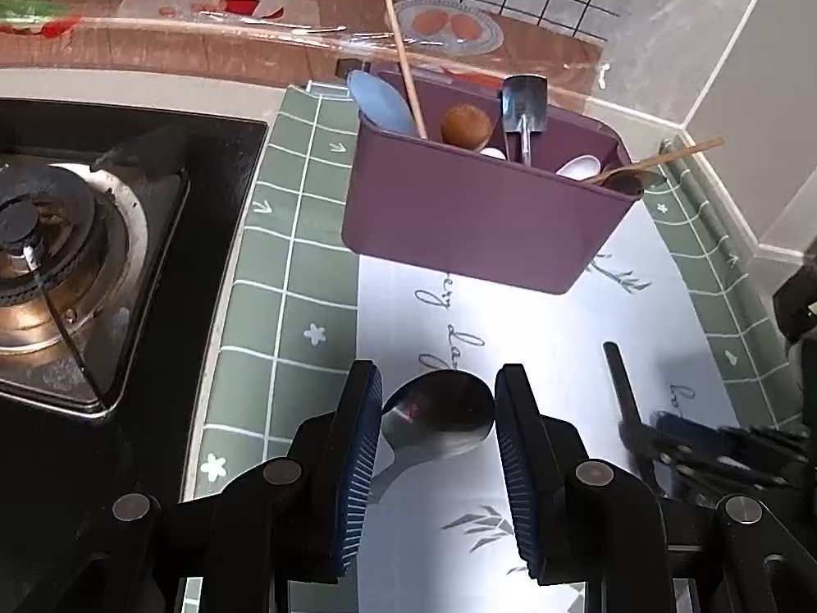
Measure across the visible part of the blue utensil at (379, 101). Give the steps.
True size ≈ 5.5 cm
Opposite edges: (350, 72), (414, 136)
Size in the image = √((414 − 350)² + (136 − 72)²) = 91 px
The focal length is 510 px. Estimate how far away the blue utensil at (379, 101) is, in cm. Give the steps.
Depth = focal length × true size / size in the image = 510 × 5.5 / 91 = 30.8 cm
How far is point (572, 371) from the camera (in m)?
0.334
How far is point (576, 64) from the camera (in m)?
0.491
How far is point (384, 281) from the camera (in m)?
0.347
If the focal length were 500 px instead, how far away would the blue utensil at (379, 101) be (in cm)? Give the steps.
Depth = focal length × true size / size in the image = 500 × 5.5 / 91 = 30.2 cm
